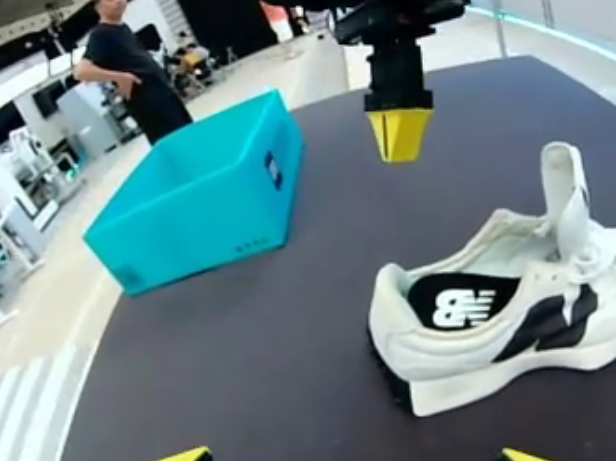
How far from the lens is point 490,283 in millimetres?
287

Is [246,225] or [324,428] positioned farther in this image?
[246,225]

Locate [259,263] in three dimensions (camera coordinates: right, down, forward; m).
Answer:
(-0.067, 0.044, 0.544)

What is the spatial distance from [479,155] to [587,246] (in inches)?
14.11

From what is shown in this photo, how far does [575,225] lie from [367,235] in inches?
12.19

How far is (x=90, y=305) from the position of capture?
2.448 meters

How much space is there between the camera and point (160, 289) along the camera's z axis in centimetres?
60.3

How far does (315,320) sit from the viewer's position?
41.7 cm

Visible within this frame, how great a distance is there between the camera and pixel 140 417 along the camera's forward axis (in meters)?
0.402

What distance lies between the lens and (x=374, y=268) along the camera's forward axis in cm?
44.6

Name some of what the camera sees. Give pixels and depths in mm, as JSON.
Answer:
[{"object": "shoe", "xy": [520, 298], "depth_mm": 234}]

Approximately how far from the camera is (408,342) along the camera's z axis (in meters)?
0.254

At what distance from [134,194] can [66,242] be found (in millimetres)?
4064

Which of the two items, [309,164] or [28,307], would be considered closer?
[309,164]

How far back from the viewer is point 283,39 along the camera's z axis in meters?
7.251

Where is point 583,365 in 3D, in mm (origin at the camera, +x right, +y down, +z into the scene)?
(219, 100, 244)

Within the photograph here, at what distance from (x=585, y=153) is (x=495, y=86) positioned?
0.359 m

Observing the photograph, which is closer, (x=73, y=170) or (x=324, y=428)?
(x=324, y=428)
